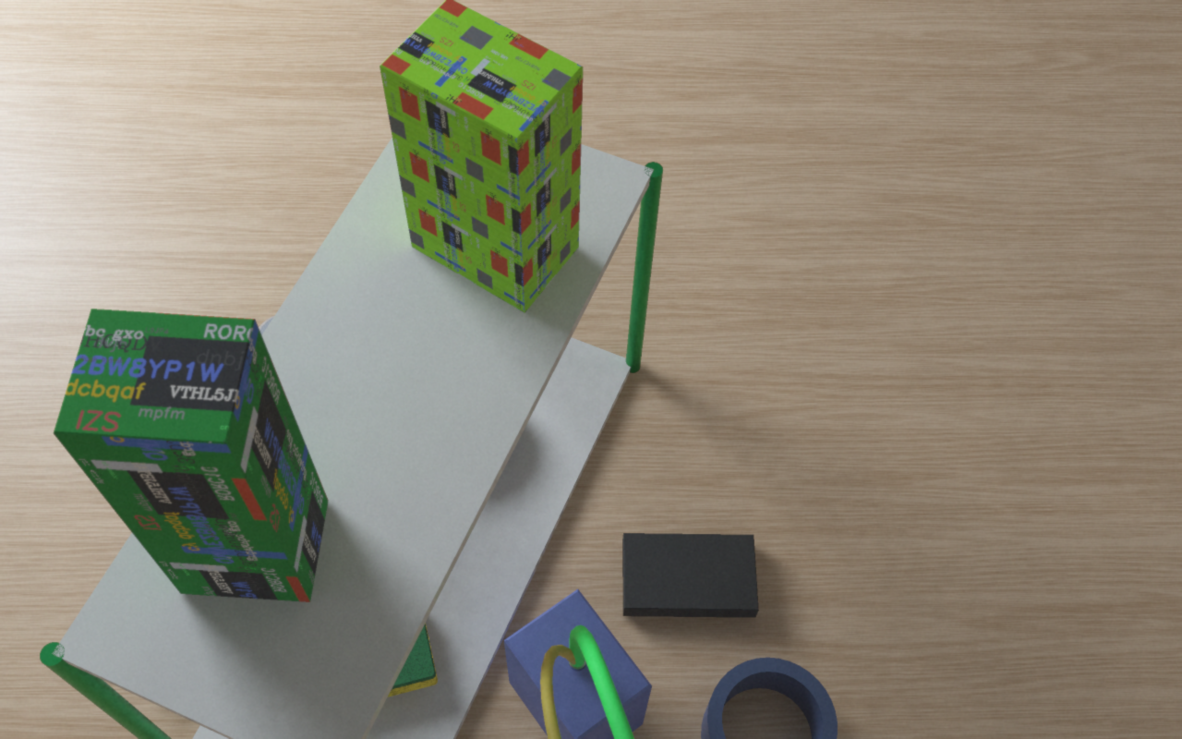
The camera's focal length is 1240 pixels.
Pick the farther one: point (489,661) or the box at (487,151).
Point (489,661) is farther.
Depth of point (811,713) from the viewer?
It's about 96.4cm away.
i need the depth for point (731,200)
About 123.1cm.
Point (752,563) is how far from the camera?
About 102.3cm from the camera.
At what distance from the camera does point (586,162) appear?
Close to 88.8cm.
How far from the camera would you say point (659,1) is?
About 136.3cm from the camera.
depth of point (444,647)
99.3cm from the camera.
